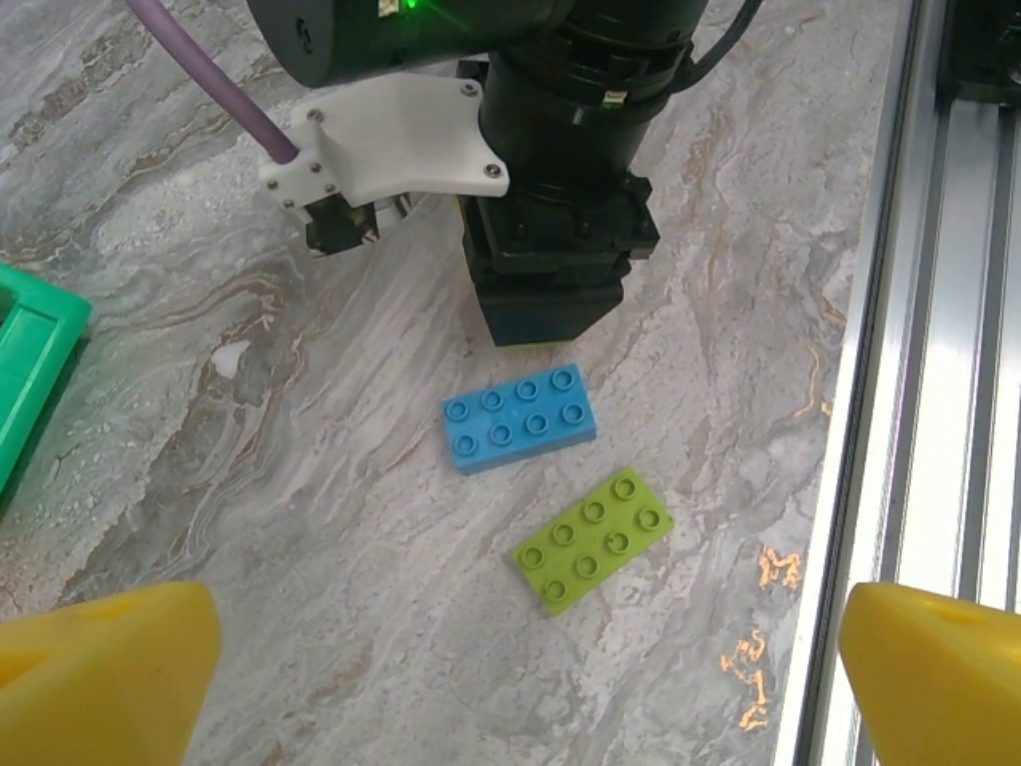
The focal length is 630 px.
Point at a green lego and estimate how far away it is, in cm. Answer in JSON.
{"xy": [594, 538], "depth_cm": 26.1}
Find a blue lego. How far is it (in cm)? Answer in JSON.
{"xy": [522, 418], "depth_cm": 27.4}
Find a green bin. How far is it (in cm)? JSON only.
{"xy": [32, 353], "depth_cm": 29.8}
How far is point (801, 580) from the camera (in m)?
0.26
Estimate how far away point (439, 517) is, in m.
0.28
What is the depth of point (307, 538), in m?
0.29
